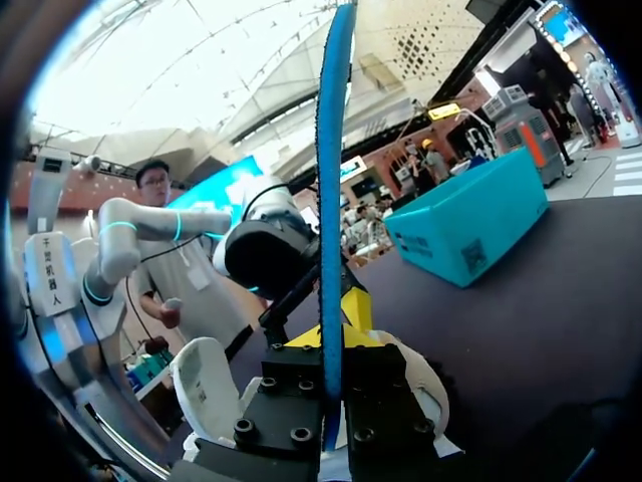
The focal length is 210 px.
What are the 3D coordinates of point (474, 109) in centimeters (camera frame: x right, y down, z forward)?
(409.2, -401.4, 419.2)

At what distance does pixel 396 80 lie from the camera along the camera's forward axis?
493.9cm

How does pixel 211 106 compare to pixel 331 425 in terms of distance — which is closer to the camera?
pixel 331 425

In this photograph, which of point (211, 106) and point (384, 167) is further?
point (384, 167)

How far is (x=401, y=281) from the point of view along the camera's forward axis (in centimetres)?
48.2

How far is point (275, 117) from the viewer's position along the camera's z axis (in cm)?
515.3

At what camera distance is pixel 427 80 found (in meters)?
4.631

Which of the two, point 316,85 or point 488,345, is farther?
point 316,85

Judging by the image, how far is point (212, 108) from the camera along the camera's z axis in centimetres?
379.4

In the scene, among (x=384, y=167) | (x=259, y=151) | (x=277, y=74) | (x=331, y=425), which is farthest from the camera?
(x=384, y=167)

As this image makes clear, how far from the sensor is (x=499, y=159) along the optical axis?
1.163ft

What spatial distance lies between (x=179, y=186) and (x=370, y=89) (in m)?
6.356

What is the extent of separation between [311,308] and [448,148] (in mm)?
7023

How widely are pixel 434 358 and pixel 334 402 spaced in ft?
0.606

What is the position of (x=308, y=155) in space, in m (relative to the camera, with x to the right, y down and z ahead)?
(-0.876, -3.025, 6.469)

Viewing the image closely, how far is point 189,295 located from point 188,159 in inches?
226.02

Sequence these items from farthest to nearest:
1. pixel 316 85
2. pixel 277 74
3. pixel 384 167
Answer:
pixel 384 167, pixel 316 85, pixel 277 74

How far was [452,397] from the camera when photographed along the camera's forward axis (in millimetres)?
134

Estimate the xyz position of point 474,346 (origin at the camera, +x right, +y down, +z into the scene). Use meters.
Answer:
(0.151, 0.108, 0.174)

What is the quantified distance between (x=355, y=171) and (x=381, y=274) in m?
7.019

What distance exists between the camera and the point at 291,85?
14.721 feet

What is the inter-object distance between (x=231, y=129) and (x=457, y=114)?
6.395 meters

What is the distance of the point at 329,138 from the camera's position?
0.197ft
